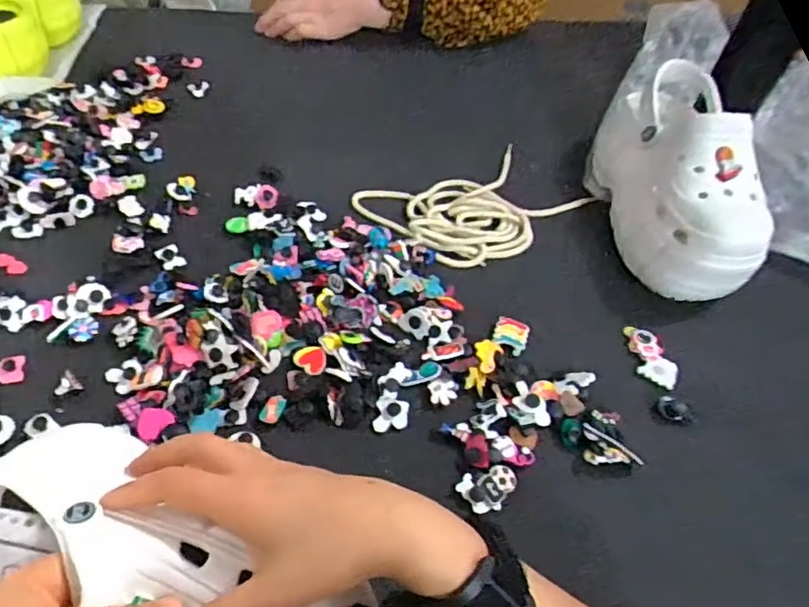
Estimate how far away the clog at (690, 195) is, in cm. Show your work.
Opposite edges: (680, 59), (680, 302)
Actual size ≈ 23.2 cm
Size in pixels = 302 − 59 = 243 px
Focal length ≈ 590 px
Depth = focal length × actual size / size in pixels = 590 × 23.2 / 243 = 56.3 cm
